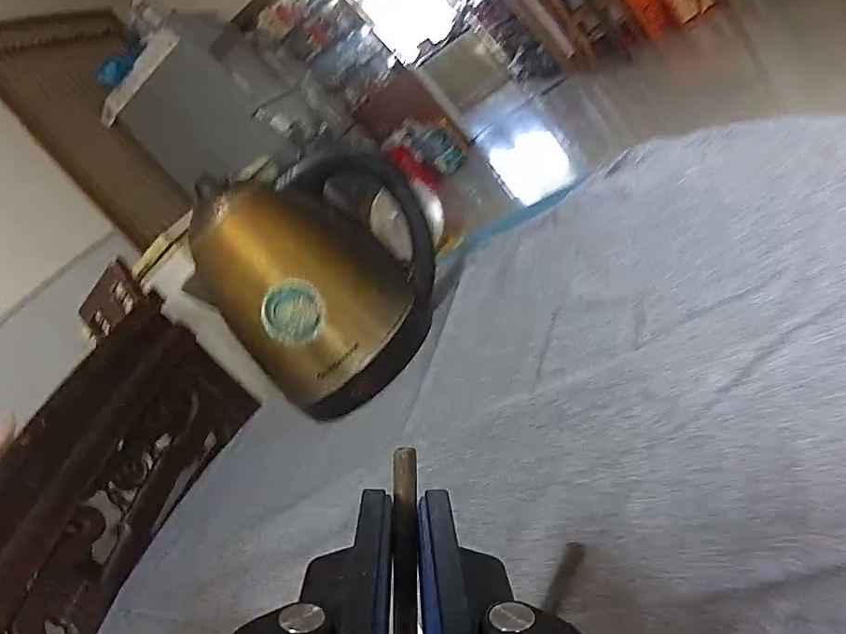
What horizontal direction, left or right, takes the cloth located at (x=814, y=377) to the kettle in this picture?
left
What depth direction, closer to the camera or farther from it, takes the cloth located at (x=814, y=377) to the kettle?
farther
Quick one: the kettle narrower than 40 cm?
yep
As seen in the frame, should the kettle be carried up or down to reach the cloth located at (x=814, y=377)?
down
